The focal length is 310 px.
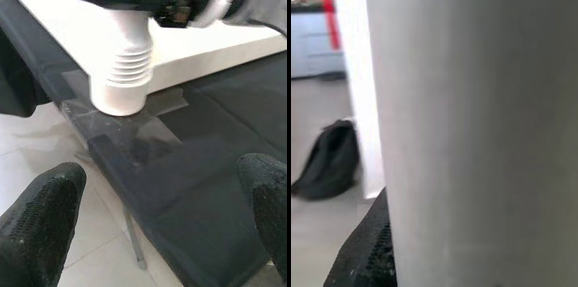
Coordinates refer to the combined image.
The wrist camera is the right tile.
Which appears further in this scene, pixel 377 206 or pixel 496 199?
pixel 377 206

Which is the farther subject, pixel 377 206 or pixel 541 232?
pixel 377 206

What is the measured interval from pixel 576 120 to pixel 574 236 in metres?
0.022

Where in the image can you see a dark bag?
(329, 162)

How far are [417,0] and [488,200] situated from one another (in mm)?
38

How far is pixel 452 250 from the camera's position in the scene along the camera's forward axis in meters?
0.062

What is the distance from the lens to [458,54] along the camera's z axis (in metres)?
0.053

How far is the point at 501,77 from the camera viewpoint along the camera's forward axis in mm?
52

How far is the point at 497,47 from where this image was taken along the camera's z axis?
0.166 ft

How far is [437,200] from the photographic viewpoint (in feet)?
0.202

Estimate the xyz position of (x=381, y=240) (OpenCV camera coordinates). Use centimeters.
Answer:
(-1.1, 2.1, 6.8)

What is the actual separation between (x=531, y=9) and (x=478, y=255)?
45 mm

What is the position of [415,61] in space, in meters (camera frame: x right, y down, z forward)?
(-0.003, -0.015, 0.057)

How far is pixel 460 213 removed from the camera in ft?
0.197

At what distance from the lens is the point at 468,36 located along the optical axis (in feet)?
0.170

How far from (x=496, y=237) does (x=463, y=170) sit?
0.048 ft

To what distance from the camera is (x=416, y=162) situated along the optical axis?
0.204ft
